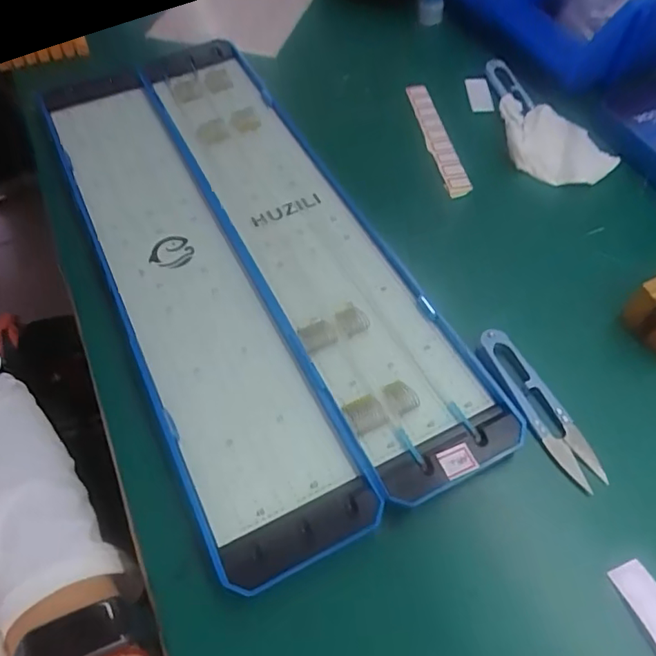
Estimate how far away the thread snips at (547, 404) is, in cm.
31.6
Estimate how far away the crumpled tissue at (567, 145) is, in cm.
42.5
